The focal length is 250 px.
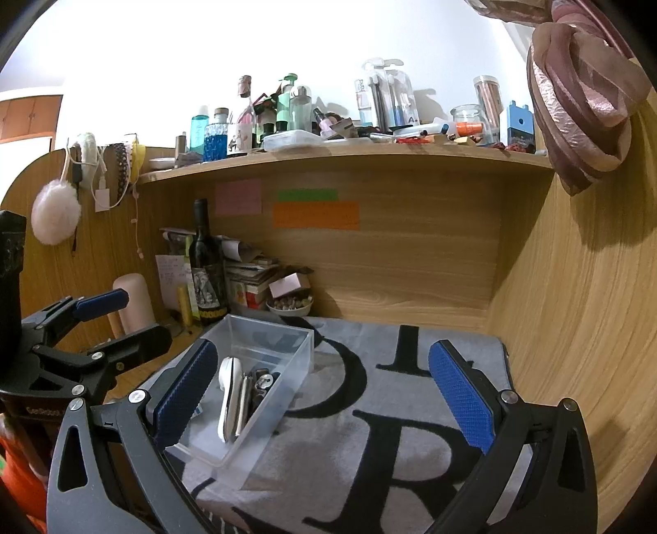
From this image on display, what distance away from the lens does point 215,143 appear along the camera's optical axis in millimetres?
390

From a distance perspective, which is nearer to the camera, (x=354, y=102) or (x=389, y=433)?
(x=389, y=433)

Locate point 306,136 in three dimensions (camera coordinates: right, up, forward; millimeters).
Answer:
(-20, 177, 298)

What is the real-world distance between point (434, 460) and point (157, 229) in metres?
0.707

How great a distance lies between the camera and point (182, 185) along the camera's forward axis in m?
0.591

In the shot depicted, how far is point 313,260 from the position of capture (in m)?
0.600

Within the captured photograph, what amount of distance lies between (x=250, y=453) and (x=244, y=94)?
0.542m

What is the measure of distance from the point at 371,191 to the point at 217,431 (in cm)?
51.4

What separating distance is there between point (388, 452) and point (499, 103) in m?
0.598

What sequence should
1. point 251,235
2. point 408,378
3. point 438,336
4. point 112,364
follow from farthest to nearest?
point 251,235
point 438,336
point 408,378
point 112,364

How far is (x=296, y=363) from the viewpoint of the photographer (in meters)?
0.341

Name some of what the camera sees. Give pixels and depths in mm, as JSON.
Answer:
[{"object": "bin", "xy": [302, 349], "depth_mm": 357}, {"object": "lettered mat", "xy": [411, 431], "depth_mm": 269}]

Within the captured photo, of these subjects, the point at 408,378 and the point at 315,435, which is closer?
the point at 315,435

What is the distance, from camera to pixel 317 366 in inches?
16.34

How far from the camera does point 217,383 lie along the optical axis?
0.362 meters

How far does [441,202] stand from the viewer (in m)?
0.470

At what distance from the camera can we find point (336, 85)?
18.54 inches

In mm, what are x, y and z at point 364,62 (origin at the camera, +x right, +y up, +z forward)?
(87, 429, 380)
